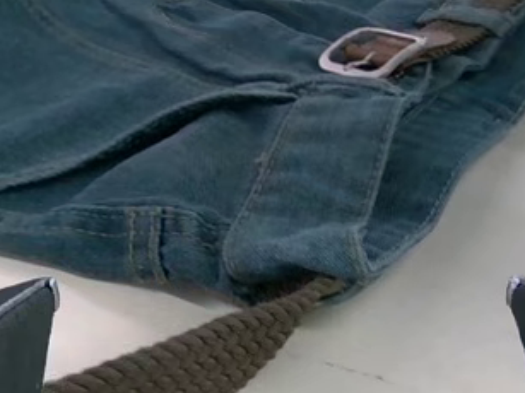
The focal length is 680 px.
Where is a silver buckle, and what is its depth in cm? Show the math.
Position in the image: (416, 41)
Edges: (324, 52), (421, 52)
Apparent size = 421 - 324 = 97 px
Physical size ≈ 4.7 cm
Depth = focal length × physical size / apparent size = 680 × 4.7 / 97 = 32.9 cm
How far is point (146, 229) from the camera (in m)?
0.220
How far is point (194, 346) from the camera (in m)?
0.178
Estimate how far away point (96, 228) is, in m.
0.221
